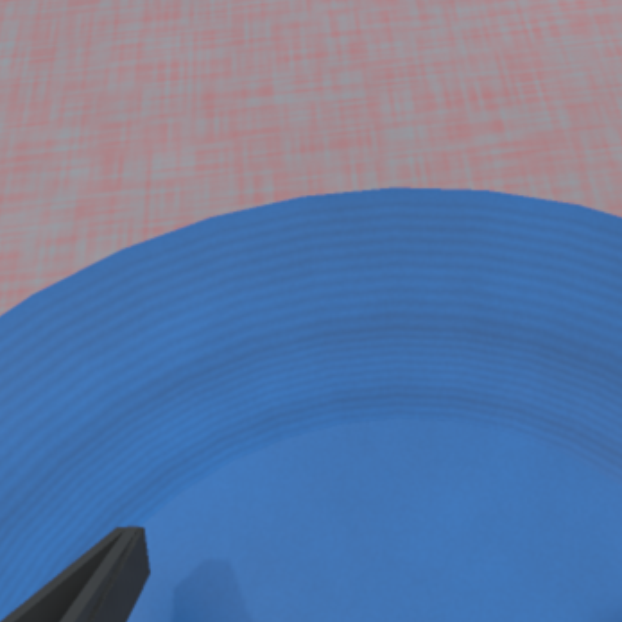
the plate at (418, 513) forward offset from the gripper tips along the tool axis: 1.3 cm
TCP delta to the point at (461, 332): right 0.8 cm / up 2.0 cm / forward 3.3 cm
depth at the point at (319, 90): 18.6 cm
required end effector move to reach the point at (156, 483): left 4.0 cm / up 0.1 cm / forward 1.7 cm
